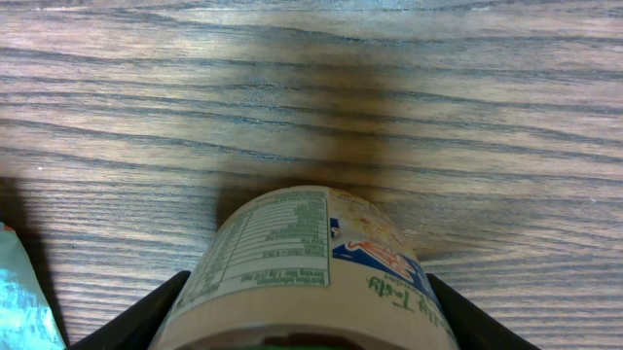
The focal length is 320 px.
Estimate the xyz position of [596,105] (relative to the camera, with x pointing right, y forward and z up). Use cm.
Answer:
(8.1, 8.9, 1.9)

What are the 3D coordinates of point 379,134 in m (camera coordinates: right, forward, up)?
(0.021, 0.095, 0.012)

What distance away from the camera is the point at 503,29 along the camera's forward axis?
84mm

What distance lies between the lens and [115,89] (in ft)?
0.31

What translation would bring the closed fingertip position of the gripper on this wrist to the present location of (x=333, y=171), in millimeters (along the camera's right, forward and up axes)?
(8, 5, 36)

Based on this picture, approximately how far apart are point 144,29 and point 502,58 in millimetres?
101

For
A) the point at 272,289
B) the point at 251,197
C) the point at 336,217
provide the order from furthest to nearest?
1. the point at 251,197
2. the point at 336,217
3. the point at 272,289

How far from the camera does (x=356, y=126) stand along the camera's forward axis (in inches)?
3.72

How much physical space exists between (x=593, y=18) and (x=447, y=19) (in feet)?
0.12

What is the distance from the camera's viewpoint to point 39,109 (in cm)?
9.8

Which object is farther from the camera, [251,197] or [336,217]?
[251,197]

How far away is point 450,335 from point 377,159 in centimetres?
5.1

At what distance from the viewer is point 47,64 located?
0.308ft

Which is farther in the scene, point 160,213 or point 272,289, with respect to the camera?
point 160,213

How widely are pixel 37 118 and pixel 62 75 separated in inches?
0.69

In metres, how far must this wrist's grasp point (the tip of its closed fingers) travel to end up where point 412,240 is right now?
0.04

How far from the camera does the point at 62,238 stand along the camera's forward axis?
113 mm

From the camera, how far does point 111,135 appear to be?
10.0 cm

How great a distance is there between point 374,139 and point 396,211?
0.03m

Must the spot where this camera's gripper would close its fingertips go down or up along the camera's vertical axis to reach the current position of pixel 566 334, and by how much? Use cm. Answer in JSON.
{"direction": "down", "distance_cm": 2.4}

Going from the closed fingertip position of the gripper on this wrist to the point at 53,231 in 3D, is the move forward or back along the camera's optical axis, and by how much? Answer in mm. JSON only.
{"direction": "forward", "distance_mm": 18}

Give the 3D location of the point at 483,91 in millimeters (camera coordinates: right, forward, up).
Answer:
(50, 89, 23)

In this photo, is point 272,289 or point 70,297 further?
point 70,297

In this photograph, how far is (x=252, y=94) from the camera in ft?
0.31

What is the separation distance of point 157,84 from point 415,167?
0.269 feet

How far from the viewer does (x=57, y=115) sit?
9.9cm

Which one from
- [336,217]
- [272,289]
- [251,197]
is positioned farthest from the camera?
[251,197]
